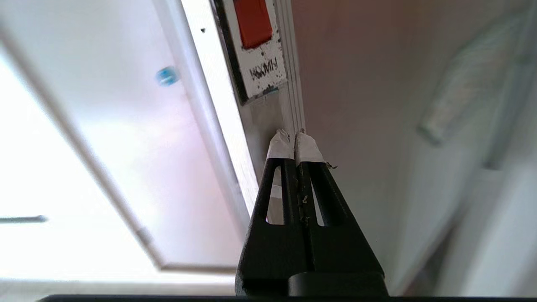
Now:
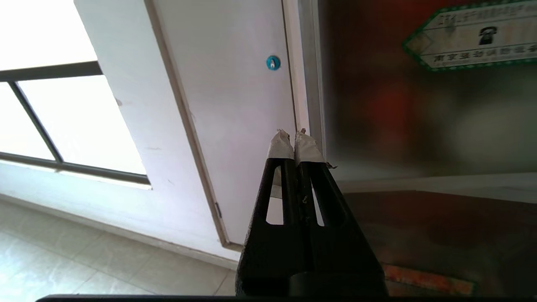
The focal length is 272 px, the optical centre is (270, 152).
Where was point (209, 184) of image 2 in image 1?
[126, 213]
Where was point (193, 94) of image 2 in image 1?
[78, 120]
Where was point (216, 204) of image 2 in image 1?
[142, 230]
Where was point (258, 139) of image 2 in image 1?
[169, 159]
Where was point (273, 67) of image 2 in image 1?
[165, 82]
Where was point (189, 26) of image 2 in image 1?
[49, 41]
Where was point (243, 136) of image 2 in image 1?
[152, 159]
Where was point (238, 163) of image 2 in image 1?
[154, 187]
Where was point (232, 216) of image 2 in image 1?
[161, 241]
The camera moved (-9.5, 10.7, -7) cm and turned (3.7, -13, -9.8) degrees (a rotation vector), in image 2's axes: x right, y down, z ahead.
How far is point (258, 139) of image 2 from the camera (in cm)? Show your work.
Match in image 1: (169, 159)
Lens distortion: small
Without the rotation = (169, 159) rotated by (-3.7, 13, 9.8) degrees = (233, 164)
Shift in x = 233 − 258 = -25 px
Pixels from centre = 233 − 270 = -37 px
Depth = (focal length × move right − pixels from centre × move ahead) / shift = (272 × (-9.5) − (-37) × (-7)) / (-25) = (-2584 − 259) / (-25) = -2843 / (-25) = 113.7 cm
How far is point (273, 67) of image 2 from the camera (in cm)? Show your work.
Match in image 1: (165, 82)
Lens distortion: small
Without the rotation = (165, 82) rotated by (-3.7, 13, 9.8) degrees = (243, 93)
Shift in x = 243 − 273 = -30 px
Pixels from centre = 243 − 270 = -27 px
Depth = (focal length × move right − pixels from centre × move ahead) / shift = (272 × (-9.5) − (-27) × (-7)) / (-30) = (-2584 − 189) / (-30) = -2773 / (-30) = 92.4 cm
